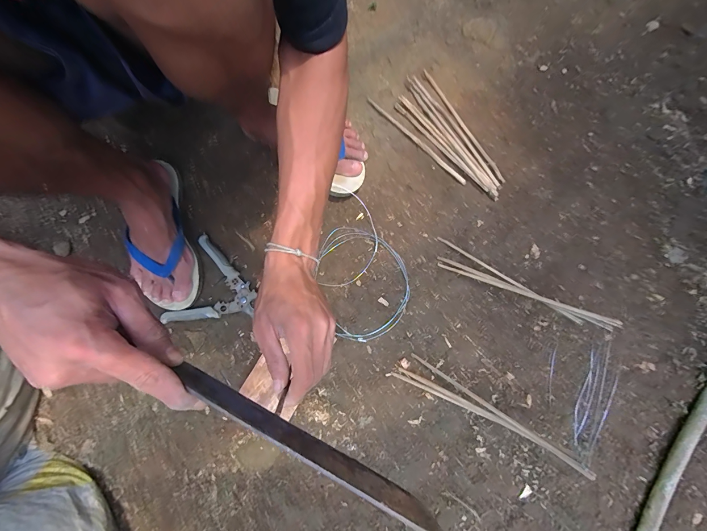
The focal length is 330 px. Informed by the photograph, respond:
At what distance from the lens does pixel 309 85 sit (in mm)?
337

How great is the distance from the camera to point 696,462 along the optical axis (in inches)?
19.92

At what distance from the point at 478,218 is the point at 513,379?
27.3 cm

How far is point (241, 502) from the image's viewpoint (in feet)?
1.64

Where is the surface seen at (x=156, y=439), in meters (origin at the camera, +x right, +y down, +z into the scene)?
(-0.313, 0.276, 0.518)

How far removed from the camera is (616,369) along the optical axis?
0.53 meters

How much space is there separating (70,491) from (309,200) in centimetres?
53.2

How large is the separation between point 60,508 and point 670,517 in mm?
867

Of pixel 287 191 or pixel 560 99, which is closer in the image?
pixel 287 191

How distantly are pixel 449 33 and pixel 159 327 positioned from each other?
2.351 feet

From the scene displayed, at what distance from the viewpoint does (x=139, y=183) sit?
1.512 ft

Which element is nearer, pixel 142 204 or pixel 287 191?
pixel 287 191

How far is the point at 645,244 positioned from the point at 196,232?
78.7 cm

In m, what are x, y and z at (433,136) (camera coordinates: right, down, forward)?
(0.145, -0.235, 0.595)

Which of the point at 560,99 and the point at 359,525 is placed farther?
the point at 560,99

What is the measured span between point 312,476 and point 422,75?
720 millimetres

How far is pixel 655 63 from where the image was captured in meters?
0.61

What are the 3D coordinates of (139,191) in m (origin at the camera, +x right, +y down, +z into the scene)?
(-0.300, -0.104, 0.458)

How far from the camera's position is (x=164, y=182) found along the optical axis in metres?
0.54

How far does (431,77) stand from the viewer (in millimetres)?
616

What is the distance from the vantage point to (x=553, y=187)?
1.918 ft

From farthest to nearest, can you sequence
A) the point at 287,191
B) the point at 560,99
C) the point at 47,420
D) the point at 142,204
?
the point at 560,99 > the point at 47,420 > the point at 142,204 > the point at 287,191

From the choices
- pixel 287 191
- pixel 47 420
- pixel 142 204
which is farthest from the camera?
pixel 47 420
